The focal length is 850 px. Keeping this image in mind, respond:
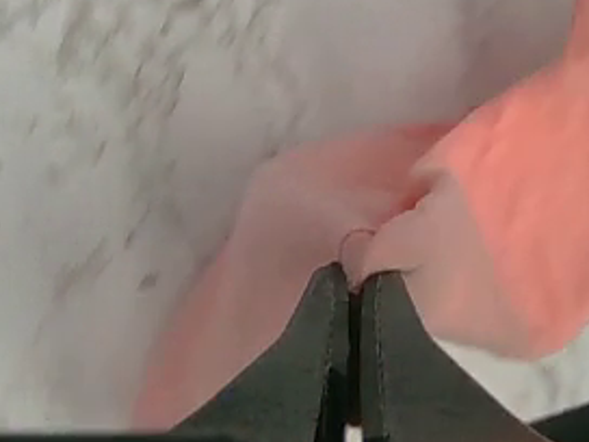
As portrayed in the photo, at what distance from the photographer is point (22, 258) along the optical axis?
46.9cm

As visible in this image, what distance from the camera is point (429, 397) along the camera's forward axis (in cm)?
8.8

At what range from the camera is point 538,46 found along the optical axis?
58.4cm

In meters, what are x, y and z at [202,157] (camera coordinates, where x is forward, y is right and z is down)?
(0.504, -0.053, -0.038)

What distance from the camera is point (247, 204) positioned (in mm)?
493

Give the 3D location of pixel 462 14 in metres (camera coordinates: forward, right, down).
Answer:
(0.569, 0.115, -0.142)

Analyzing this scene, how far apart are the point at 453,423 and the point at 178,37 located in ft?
1.50

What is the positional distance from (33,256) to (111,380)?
0.08 m

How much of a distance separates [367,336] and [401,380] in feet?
0.06

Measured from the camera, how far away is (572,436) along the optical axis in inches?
21.72

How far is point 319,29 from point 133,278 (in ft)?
0.63

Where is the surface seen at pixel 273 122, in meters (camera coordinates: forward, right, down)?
(0.519, -0.012, -0.060)

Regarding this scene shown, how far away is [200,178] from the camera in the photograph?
1.647ft

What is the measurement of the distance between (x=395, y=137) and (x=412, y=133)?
0.048 feet

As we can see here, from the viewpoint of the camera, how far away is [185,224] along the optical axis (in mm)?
496

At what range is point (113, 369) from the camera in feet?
1.56

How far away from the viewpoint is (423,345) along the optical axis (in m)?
0.10

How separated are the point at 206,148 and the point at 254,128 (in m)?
0.03
